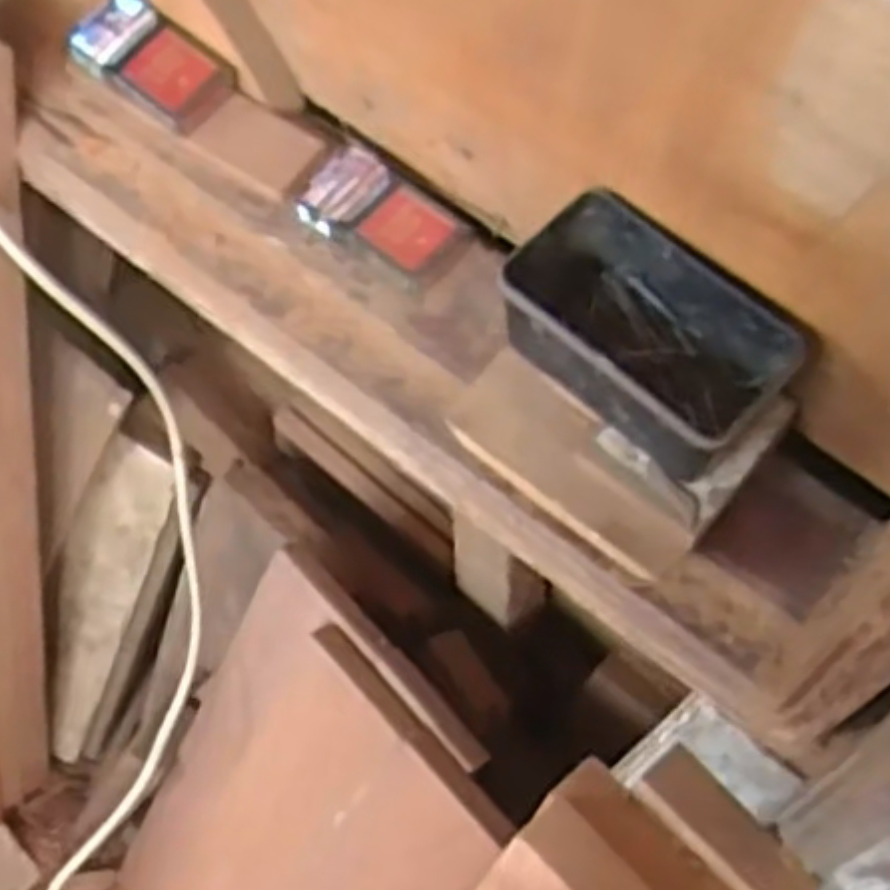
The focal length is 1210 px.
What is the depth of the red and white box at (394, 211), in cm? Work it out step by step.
Edge pixels: (316, 169), (442, 267)
Real size ≈ 9.4 cm
Apparent size = √((442 − 316)² + (267 − 169)²) = 160 px
Distance from the camera = focal length × real size / apparent size = 1210 × 9.4 / 160 = 71.1 cm
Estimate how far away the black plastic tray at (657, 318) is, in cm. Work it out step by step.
Edge pixels: (525, 241), (750, 427)
Real size ≈ 14.7 cm
Apparent size = √((750 − 525)² + (427 − 241)²) = 292 px
Distance from the camera = focal length × real size / apparent size = 1210 × 14.7 / 292 = 60.9 cm
